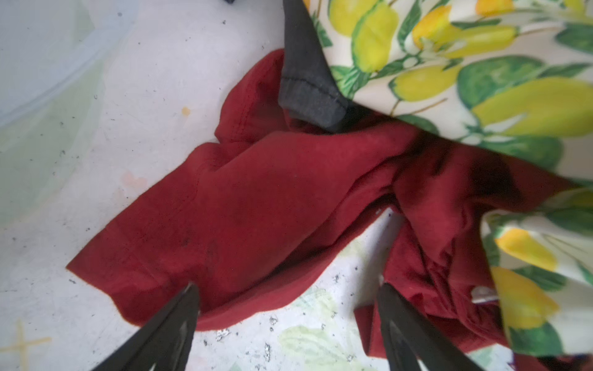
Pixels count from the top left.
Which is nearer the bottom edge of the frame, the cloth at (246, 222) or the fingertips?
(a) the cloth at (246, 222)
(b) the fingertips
b
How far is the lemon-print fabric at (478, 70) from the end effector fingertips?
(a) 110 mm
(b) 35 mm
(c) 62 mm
a
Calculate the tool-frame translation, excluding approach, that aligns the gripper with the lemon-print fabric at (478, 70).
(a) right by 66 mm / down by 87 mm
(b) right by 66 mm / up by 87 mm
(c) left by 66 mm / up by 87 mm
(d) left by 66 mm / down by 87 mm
b
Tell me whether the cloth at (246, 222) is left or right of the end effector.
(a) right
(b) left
b
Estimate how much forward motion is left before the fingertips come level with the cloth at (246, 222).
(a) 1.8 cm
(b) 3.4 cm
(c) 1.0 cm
b
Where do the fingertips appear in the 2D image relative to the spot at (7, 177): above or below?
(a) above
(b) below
b
